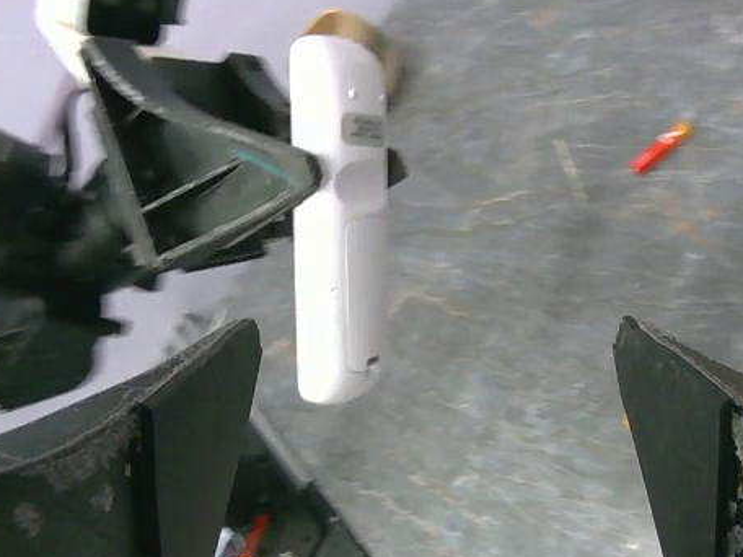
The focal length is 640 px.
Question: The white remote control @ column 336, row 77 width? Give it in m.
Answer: 0.037 m

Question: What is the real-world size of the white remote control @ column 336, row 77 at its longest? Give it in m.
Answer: 0.138 m

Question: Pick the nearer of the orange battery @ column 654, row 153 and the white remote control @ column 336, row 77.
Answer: the white remote control

